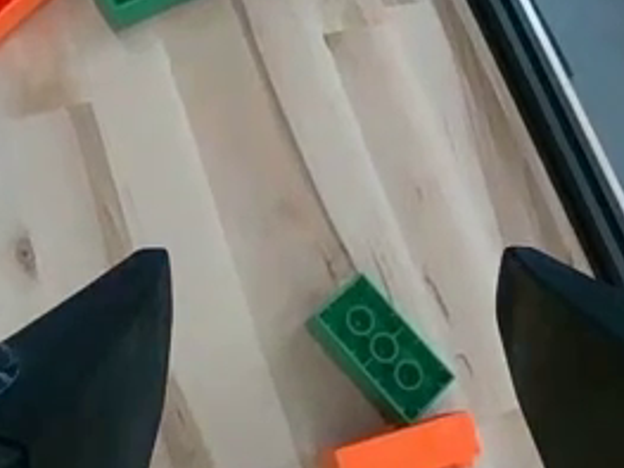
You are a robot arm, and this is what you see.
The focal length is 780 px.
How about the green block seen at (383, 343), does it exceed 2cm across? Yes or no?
yes

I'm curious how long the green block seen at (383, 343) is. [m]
I'd guess 0.066m.

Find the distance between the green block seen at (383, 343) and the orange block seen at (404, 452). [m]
0.051m

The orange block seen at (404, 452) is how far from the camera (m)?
0.324m, roughly.

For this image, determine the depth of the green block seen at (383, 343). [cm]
Somewhere near 35.7cm.

